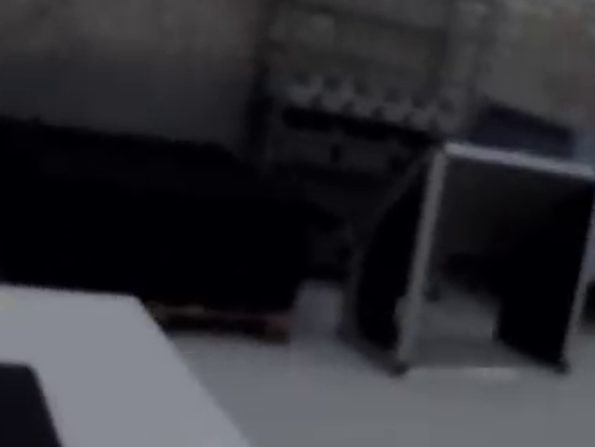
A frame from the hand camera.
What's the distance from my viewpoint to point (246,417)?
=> 270 centimeters from the camera.
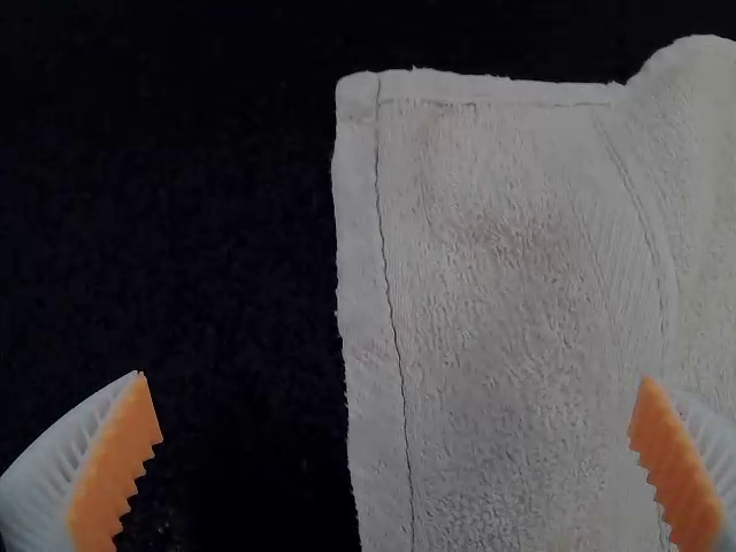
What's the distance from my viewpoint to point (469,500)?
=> 14 centimeters from the camera.
